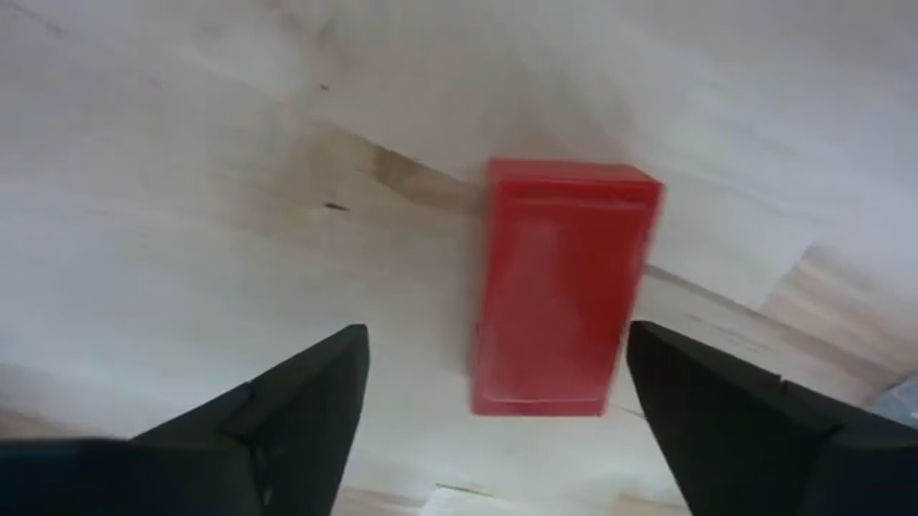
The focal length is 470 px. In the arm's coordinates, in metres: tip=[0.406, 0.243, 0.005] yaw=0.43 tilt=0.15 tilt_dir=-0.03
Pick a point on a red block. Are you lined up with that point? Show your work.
Red block: at (564, 287)
Spot straight below the gripper: (504, 340)
Gap right in the image ≈ 0.013 m
Gap up in the image ≈ 0.014 m
Image right, in the arm's axes = (cos(yaw), sin(yaw)) = (cos(0.43), sin(0.43)) = (0.909, 0.417)
Image up, in the arm's axes = (-sin(yaw), cos(yaw)) = (-0.417, 0.909)
Move = gap right × image right + gap up × image up = 0.013 × (0.909, 0.417) + 0.014 × (-0.417, 0.909) = (0.006, 0.018) m
Target = tip + move = (0.406, 0.243) + (0.006, 0.018) = (0.412, 0.261) m
Length of the move = √(0.006² + 0.018²) = 0.019 m
Lined up (within 0.02 m)? 0.019 < 0.02, so yes
